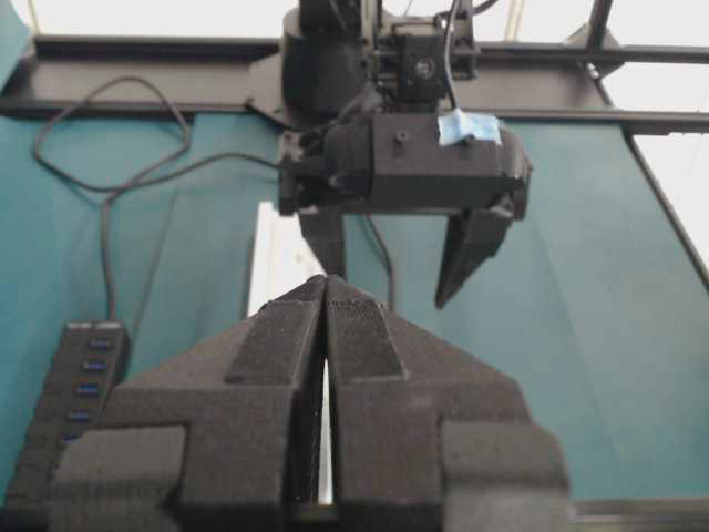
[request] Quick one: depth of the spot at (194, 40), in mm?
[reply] 870 millimeters
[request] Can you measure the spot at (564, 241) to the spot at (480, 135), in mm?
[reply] 304 millimeters
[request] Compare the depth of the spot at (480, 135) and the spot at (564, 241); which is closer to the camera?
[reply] The spot at (480, 135)
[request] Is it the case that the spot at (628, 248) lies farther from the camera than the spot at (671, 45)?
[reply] No
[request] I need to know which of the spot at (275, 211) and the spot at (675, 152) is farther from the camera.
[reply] The spot at (675, 152)
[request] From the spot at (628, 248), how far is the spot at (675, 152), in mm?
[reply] 190 millimeters
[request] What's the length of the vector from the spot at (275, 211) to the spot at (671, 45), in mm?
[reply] 585 millimeters
